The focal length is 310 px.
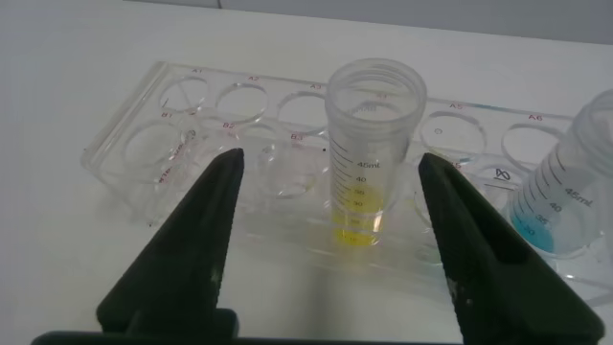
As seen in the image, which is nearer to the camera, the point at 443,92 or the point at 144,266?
the point at 144,266

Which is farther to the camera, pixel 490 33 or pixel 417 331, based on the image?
pixel 490 33

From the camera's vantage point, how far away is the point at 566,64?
27.2 cm

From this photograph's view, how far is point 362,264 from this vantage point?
0.190 m

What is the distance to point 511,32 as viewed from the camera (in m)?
0.292

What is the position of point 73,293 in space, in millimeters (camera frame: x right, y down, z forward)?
(-143, 73, 191)

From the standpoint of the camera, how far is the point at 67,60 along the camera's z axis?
1.047 feet

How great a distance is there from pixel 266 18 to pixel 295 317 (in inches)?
11.83

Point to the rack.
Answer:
[192,134]

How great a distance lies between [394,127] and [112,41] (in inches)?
14.09

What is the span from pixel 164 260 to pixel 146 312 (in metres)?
0.014

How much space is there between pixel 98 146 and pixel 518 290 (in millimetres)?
290

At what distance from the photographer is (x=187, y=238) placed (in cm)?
8.0

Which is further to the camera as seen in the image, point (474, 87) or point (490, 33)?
point (490, 33)

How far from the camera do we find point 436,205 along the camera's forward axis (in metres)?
0.105

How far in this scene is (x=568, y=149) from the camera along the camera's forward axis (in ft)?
0.313

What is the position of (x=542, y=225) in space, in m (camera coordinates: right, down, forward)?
(0.091, 0.019, 0.118)

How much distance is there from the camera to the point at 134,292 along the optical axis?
0.067 meters
